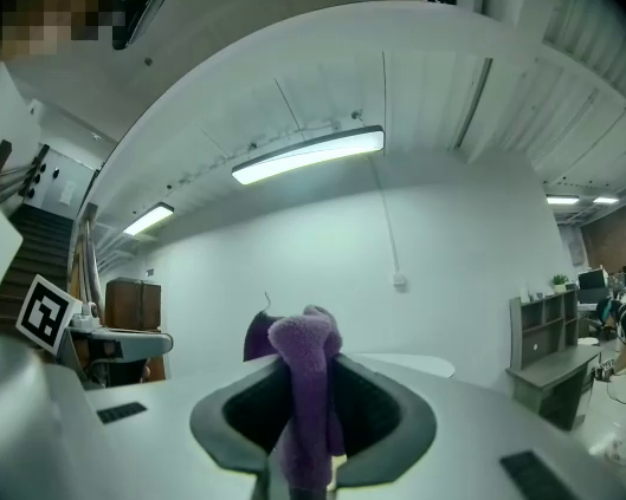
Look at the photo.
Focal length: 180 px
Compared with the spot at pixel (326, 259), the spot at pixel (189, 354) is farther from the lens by 0.25 m.
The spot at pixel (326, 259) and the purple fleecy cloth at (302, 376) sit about 1.53 m from each other.
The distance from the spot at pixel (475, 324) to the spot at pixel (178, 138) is 2.94 m.
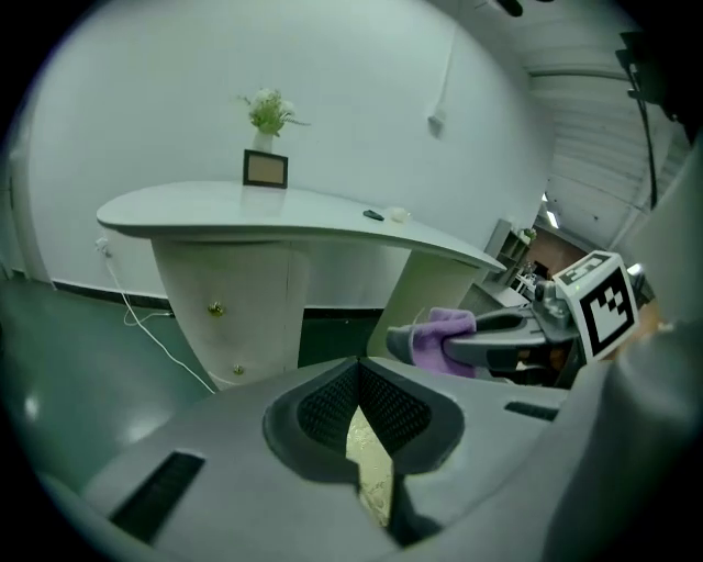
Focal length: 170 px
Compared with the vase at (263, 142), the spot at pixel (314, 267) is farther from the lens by 0.48 m.
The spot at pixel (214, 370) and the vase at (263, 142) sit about 0.71 m from each other.
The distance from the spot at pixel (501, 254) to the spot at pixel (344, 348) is 1.56 m.
